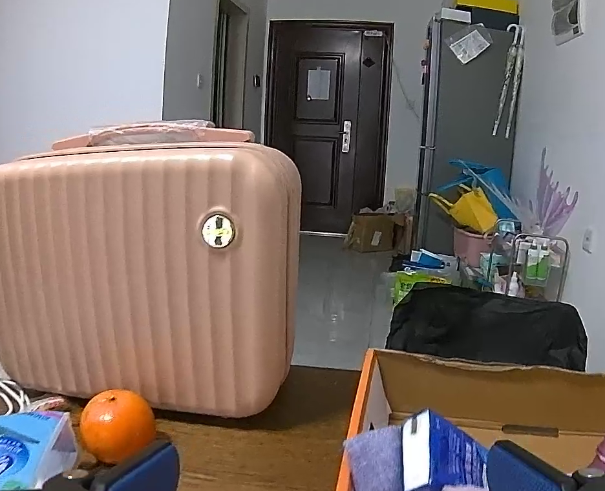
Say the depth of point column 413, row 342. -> 114.5 centimetres.
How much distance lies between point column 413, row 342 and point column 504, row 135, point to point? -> 209.0 centimetres.
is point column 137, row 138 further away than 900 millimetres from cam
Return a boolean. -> False
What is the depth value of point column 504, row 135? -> 275.0 centimetres.
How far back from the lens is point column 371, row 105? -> 457.1 centimetres.
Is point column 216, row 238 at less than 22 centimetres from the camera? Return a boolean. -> False
